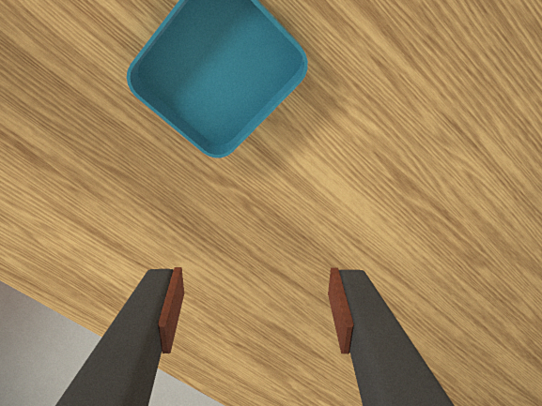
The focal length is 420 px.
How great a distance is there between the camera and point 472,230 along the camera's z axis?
374 mm

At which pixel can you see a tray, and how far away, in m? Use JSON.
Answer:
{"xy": [217, 67], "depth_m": 0.298}

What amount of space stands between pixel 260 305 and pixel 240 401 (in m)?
0.15

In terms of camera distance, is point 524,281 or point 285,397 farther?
point 285,397

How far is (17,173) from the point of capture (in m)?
0.34

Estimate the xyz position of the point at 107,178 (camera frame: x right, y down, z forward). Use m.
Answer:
(-0.136, -0.020, 0.342)

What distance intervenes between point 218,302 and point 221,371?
10.1 centimetres

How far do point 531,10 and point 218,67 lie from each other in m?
0.22

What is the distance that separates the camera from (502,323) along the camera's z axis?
16.92 inches

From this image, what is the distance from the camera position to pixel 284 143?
0.33 meters

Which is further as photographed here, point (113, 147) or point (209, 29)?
point (113, 147)

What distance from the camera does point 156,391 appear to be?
1.86 m

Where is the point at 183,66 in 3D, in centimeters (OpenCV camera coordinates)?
(-6.3, -9.8, 29.7)

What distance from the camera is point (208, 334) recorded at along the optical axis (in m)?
0.43

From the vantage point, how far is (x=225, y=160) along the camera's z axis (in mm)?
337

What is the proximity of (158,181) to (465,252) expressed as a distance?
28.2 cm

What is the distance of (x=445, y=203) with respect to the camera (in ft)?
1.18

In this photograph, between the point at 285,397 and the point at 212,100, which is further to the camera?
the point at 285,397
